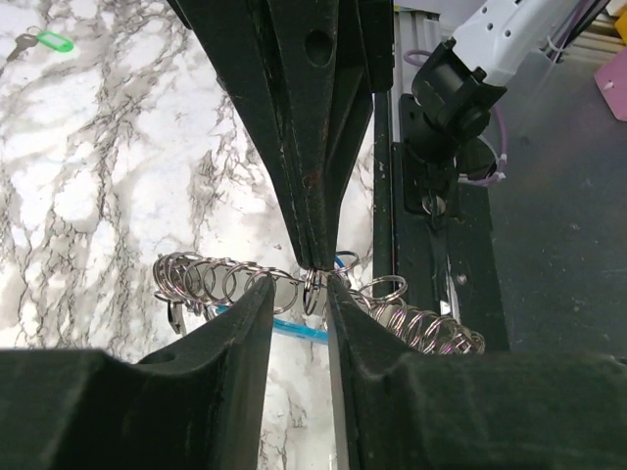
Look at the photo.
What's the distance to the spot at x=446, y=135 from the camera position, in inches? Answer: Approximately 17.4 in
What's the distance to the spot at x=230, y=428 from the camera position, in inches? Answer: Approximately 3.0 in
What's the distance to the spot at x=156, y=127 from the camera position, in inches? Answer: Approximately 18.7 in
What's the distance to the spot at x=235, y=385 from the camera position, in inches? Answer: Approximately 3.2 in
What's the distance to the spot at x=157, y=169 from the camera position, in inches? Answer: Approximately 17.6 in
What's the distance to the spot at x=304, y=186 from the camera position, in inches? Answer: Approximately 5.2 in
